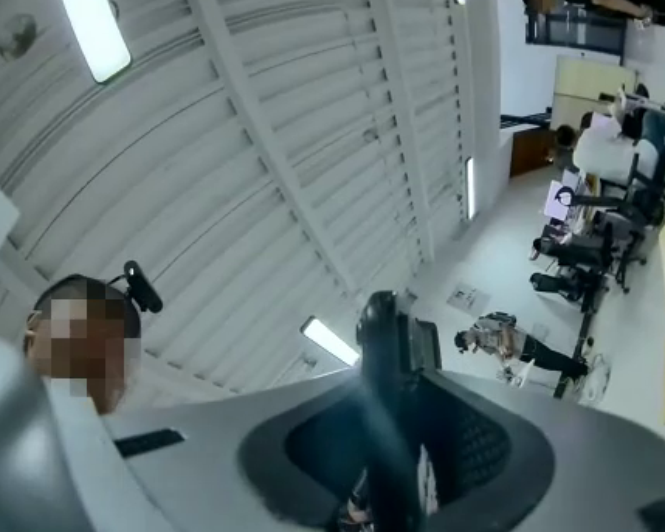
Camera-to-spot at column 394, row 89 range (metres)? roughly 2.02 meters
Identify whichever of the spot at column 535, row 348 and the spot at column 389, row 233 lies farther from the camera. the spot at column 389, row 233
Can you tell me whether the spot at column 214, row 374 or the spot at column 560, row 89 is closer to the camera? the spot at column 214, row 374
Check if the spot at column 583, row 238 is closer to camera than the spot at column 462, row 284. yes
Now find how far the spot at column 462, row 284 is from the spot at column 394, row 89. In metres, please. roughly 3.10 meters
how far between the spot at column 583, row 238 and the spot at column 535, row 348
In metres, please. roughly 1.36 meters
